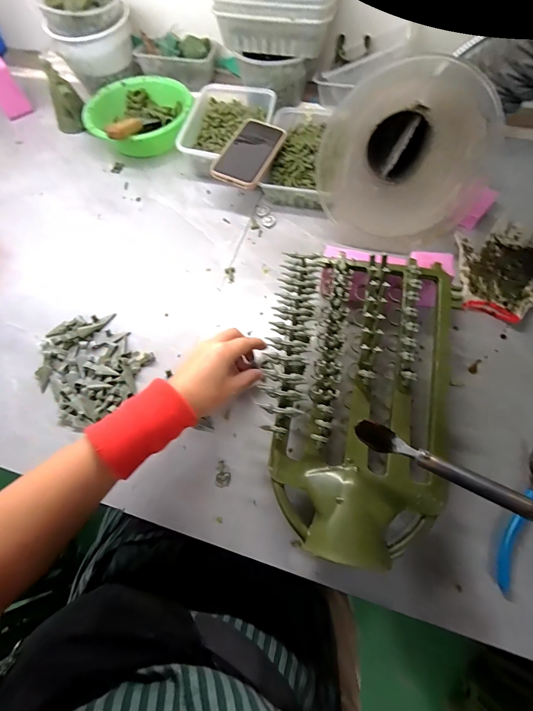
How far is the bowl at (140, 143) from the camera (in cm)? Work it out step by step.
Endpoints: (81, 112), (189, 112)
True size: about 21.0 cm
Size in the image = 189 - 81 = 108 px
Focal length: about 320 px
Depth = focal length * true size / size in the image = 320 * 21.0 / 108 = 62.2 cm
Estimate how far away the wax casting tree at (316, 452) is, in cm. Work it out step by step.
Endpoints: (372, 255), (363, 569)
True size: about 33.7 cm
Size in the image = sqrt((372 - 363)^2 + (569 - 255)^2) = 314 px
Depth = focal length * true size / size in the image = 320 * 33.7 / 314 = 34.3 cm
